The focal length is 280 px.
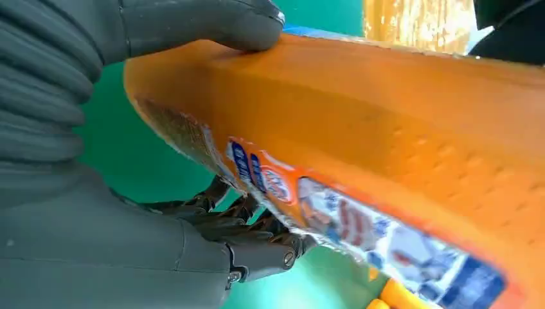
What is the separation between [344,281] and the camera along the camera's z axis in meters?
0.527

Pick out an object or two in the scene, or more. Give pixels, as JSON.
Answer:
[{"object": "bottle", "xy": [385, 129]}]
